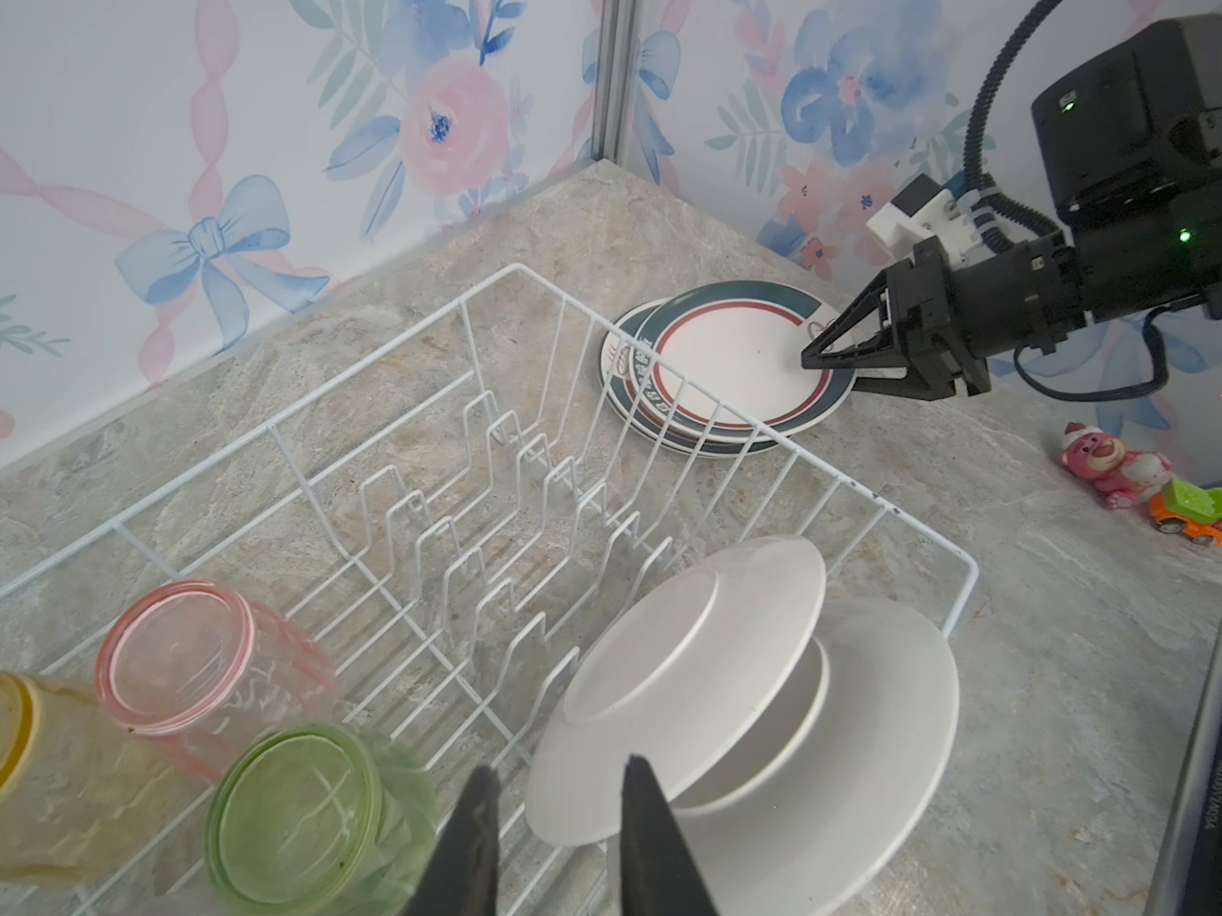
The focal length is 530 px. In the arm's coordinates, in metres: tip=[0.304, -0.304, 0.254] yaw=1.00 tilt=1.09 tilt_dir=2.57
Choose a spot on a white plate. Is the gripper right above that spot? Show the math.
White plate: at (684, 670)
Spot straight below the gripper: (538, 866)
Error right in the image: about 0.056 m
Error up in the image: about 0.053 m
Image right, in the arm's axes = (cos(yaw), sin(yaw)) = (cos(1.00), sin(1.00)) = (0.540, 0.841)
Image up, in the arm's axes = (-sin(yaw), cos(yaw)) = (-0.841, 0.540)
Move = error right * image right + error up * image up = 0.056 * (0.540, 0.841) + 0.053 * (-0.841, 0.540) = (-0.014, 0.076) m
New position = tip + move = (0.304, -0.304) + (-0.014, 0.076) = (0.290, -0.228) m
Distance to move = sqrt((-0.014)^2 + 0.076^2) = 0.077 m
Lined up (within 0.02 m)? 0.077 >= 0.02, so no
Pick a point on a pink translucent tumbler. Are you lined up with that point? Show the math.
Pink translucent tumbler: at (209, 670)
Spot straight below the gripper: (538, 866)
Error right in the image: about -0.142 m
Error up in the image: about 0.061 m
Image right, in the arm's axes = (cos(yaw), sin(yaw)) = (cos(1.00), sin(1.00)) = (0.540, 0.841)
Image up, in the arm's axes = (-sin(yaw), cos(yaw)) = (-0.841, 0.540)
Move = error right * image right + error up * image up = -0.142 * (0.540, 0.841) + 0.061 * (-0.841, 0.540) = (-0.128, -0.086) m
New position = tip + move = (0.304, -0.304) + (-0.128, -0.086) = (0.176, -0.390) m
Distance to move = sqrt((-0.128)^2 + (-0.086)^2) = 0.154 m
Lined up (within 0.02 m)? 0.154 >= 0.02, so no
